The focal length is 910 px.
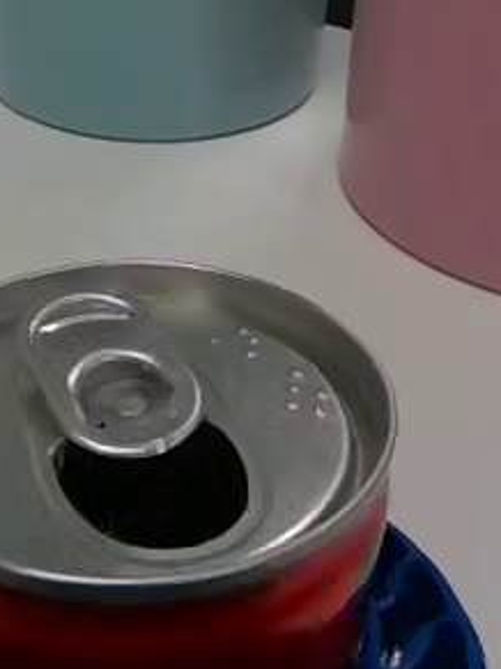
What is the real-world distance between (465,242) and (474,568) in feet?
0.36

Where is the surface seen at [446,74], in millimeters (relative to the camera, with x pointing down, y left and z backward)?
(-74, -56, -259)

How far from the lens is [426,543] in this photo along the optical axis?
0.697ft

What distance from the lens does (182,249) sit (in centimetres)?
29.4

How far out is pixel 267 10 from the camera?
0.33 metres

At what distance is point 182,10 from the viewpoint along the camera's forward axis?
12.42 inches

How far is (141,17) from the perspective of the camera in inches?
12.41

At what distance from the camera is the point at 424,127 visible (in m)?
0.27

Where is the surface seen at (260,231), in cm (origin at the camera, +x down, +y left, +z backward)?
(-3.5, -0.3, -30.6)

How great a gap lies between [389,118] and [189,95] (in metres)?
0.09

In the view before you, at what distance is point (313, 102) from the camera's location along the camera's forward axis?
1.263 ft

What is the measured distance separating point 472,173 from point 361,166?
48 millimetres

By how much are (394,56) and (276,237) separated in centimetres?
6.9

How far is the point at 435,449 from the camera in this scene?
0.24 meters

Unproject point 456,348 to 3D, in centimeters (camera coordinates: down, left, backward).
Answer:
(0.3, -5.7, -26.6)

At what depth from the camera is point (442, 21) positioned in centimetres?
25.1
